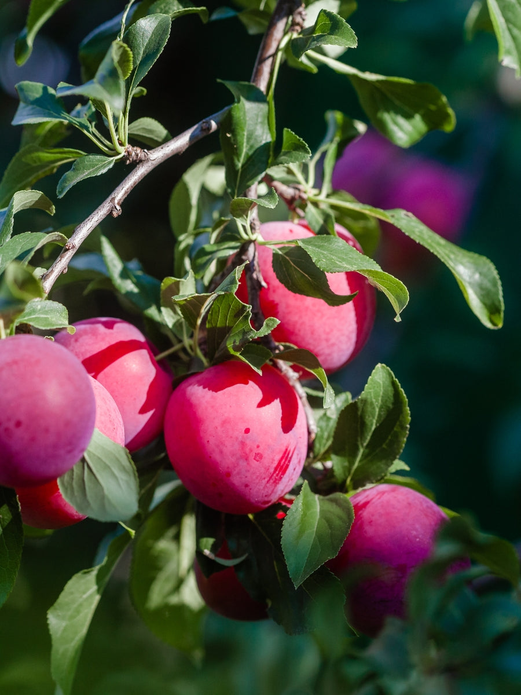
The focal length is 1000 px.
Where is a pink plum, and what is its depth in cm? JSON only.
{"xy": [313, 310], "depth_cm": 29.7}
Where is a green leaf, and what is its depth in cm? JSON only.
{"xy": [454, 259], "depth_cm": 29.9}
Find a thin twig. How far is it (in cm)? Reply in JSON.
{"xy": [126, 188], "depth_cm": 25.9}
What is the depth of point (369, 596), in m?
0.28
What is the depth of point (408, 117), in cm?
34.2
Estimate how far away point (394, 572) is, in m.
0.27
